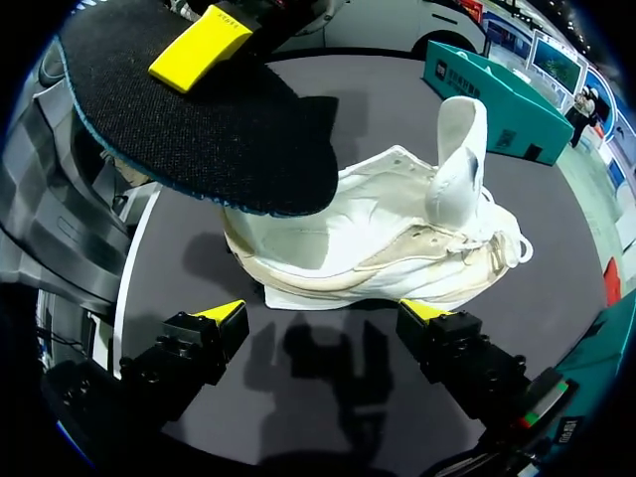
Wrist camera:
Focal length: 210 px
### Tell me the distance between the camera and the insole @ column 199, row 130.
About 6.0 centimetres

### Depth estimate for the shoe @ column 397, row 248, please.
About 10.9 centimetres

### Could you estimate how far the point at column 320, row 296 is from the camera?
About 15.1 centimetres

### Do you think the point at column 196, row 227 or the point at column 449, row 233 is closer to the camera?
The point at column 449, row 233

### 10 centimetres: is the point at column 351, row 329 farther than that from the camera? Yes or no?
Yes

